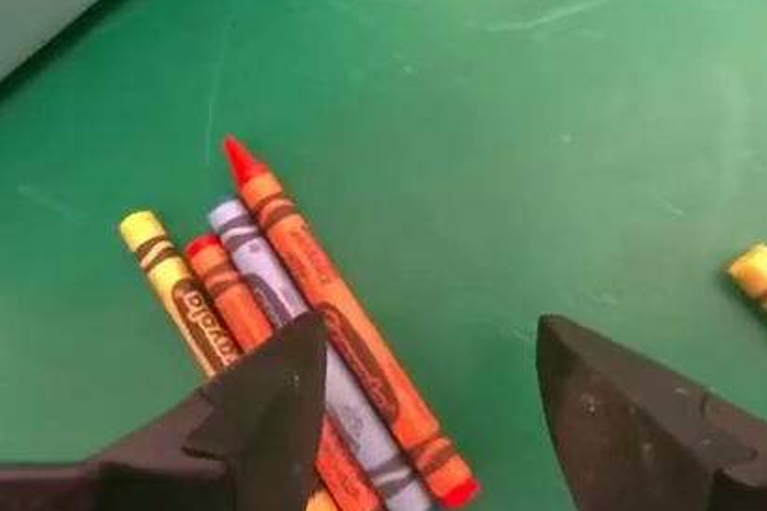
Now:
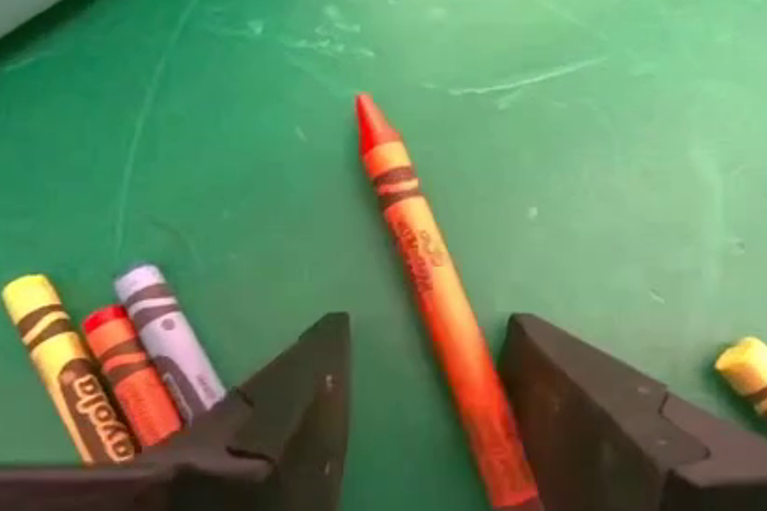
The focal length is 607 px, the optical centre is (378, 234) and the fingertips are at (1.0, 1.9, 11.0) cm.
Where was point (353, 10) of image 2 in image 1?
out of view
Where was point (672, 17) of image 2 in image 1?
out of view
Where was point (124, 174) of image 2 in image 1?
[207, 117]
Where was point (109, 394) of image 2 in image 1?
[211, 306]
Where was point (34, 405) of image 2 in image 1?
[152, 318]
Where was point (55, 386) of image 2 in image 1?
[169, 301]
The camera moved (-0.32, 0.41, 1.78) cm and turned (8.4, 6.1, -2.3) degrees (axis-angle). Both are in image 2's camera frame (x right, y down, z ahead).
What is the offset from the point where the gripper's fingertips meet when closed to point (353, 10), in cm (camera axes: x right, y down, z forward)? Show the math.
In image 1: out of view, so can't triangulate
Depth by eye ≈ 12.7 cm
Right of the camera = (x - centre x) · depth / focal length = (353 - 378) · 12.7 / 607 = -0.5 cm
Down from the camera = (y - centre y) · depth / focal length = (10 - 234) · 12.7 / 607 = -4.7 cm
From the fingertips = (right, down, depth) - fingertips = (-0.5, -4.7, 12.7) - (1.0, 1.9, 11.0) = (-1.5, -6.6, 1.7) cm
Between the fingers? no
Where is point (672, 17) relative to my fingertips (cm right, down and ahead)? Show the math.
In image 1: out of view, so can't triangulate
Depth by eye ≈ 12.0 cm
Right of the camera = (x - centre x) · depth / focal length = (672 - 378) · 12.0 / 607 = 5.8 cm
Down from the camera = (y - centre y) · depth / focal length = (17 - 234) · 12.0 / 607 = -4.3 cm
From the fingertips = (right, down, depth) - fingertips = (5.8, -4.3, 12.0) - (1.0, 1.9, 11.0) = (4.8, -6.2, 1.0) cm
Between the fingers? no
